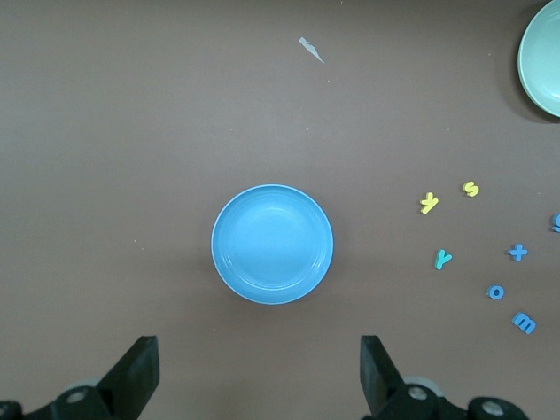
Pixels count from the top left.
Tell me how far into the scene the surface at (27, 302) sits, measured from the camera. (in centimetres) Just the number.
58.0

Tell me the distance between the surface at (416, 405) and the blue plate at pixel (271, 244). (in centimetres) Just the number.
47.9

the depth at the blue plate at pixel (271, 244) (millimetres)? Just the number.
574

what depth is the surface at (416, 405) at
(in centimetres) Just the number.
9.8

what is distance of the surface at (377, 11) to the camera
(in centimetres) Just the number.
55.4

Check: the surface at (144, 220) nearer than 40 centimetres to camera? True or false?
false

